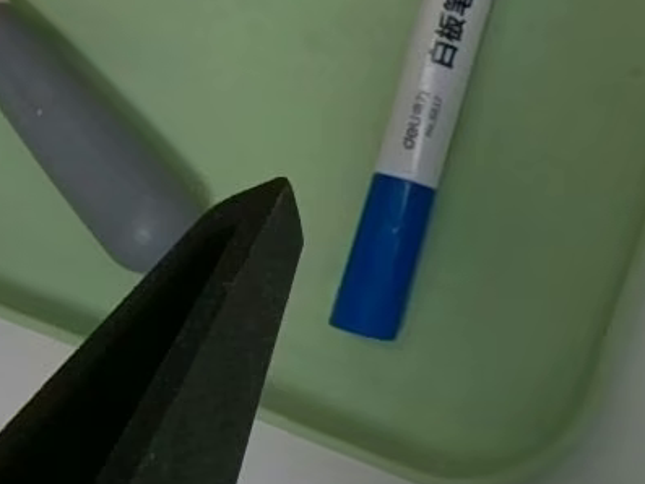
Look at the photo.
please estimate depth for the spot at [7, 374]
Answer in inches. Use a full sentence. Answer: The estimated depth of the spot at [7, 374] from the camera is 12 inches.
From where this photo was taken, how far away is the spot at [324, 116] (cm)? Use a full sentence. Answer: The spot at [324, 116] lies at roughly 28 centimeters from the camera.
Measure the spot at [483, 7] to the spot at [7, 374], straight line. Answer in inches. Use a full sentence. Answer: The real-world distance between the spot at [483, 7] and the spot at [7, 374] is approximately 6 inches.
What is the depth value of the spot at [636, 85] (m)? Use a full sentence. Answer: The camera sees the spot at [636, 85] at a depth of 0.25 meters.
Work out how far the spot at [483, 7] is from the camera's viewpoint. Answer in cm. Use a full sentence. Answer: The range from the camera to the spot at [483, 7] is 25 centimeters.
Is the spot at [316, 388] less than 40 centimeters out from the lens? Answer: Yes.
